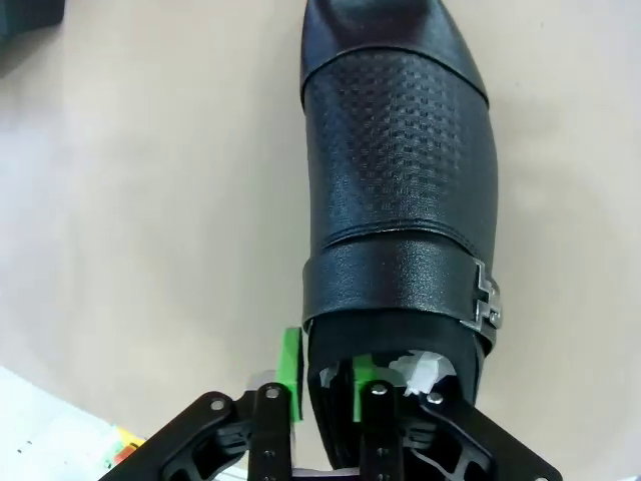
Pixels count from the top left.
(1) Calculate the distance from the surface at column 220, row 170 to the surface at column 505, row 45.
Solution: Around 17.5 centimeters, point to point.
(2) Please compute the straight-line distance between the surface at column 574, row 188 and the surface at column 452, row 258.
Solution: My estimate is 11.1 centimeters.
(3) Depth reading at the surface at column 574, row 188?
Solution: It's about 16.0 centimeters away.
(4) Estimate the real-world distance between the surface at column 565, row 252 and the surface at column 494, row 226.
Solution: I'd say 7.8 centimeters.
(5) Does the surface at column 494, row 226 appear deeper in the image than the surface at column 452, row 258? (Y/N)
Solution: Y.
